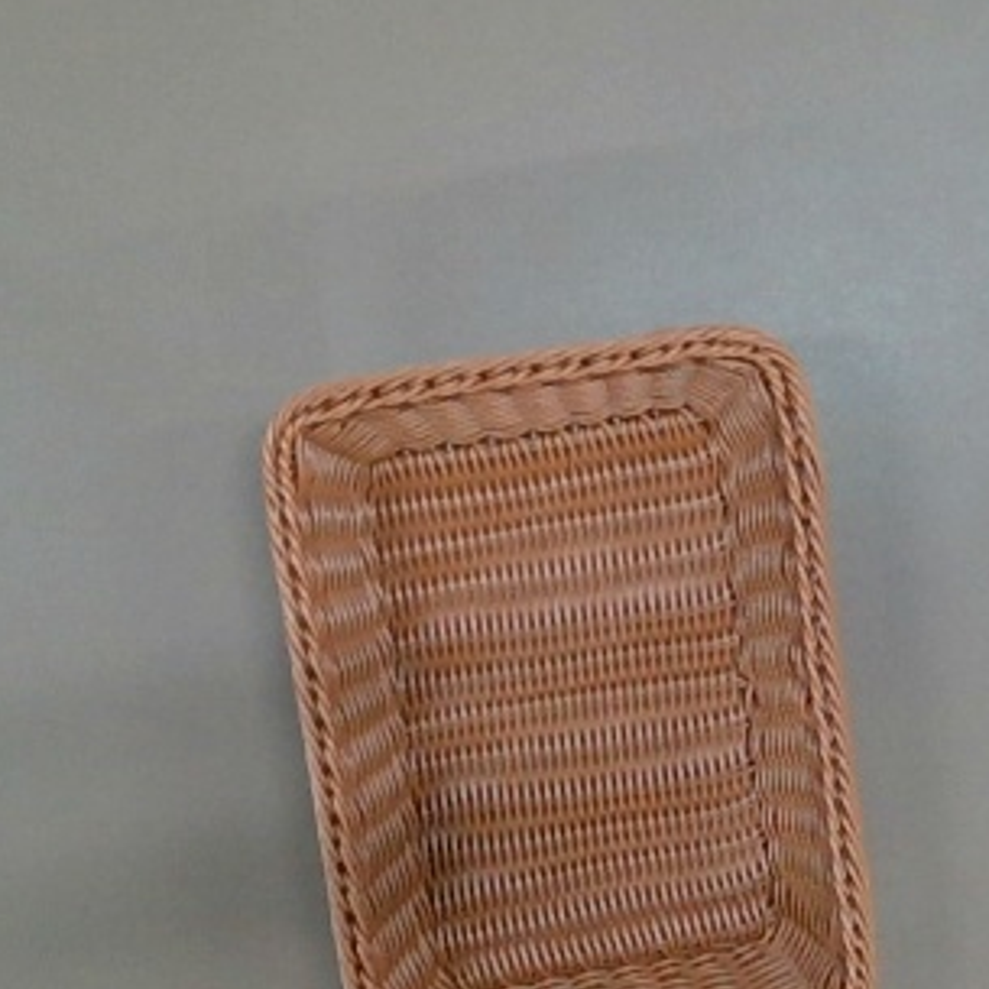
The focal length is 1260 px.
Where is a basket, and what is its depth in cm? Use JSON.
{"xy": [556, 591], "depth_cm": 61.5}
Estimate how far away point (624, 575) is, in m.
0.614
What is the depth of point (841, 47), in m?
0.590
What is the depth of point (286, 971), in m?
0.640
